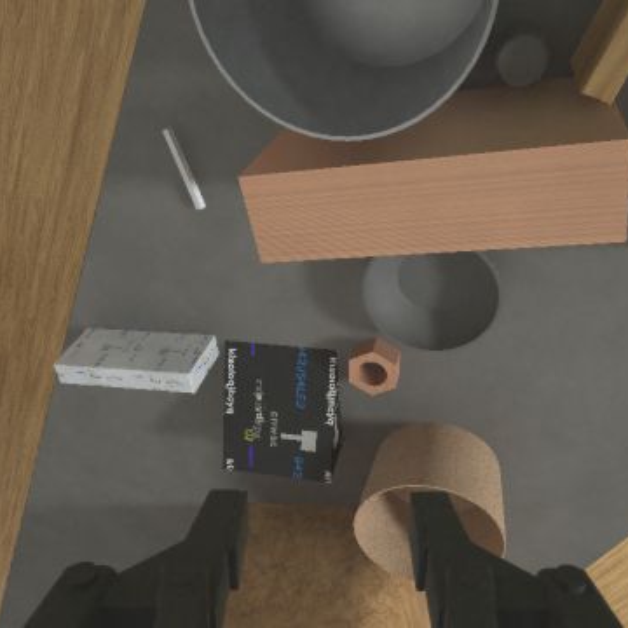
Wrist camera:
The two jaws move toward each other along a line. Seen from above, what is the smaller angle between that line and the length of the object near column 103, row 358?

6 deg

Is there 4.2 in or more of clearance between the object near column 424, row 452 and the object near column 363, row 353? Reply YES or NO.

NO

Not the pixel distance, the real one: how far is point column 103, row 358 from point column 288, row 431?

6.6 in

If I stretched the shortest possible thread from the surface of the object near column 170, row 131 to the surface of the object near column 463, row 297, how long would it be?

5.2 in

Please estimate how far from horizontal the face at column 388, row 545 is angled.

86 deg

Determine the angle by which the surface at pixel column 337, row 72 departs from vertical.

1 deg

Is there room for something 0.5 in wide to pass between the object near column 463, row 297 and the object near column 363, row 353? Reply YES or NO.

YES

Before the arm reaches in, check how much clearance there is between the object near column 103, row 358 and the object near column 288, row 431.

0.3 in

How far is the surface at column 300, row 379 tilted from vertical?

65 deg

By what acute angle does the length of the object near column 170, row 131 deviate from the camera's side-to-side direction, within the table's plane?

71 deg

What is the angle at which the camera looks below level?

53 deg

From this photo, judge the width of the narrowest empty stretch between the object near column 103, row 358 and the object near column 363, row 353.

4.7 in

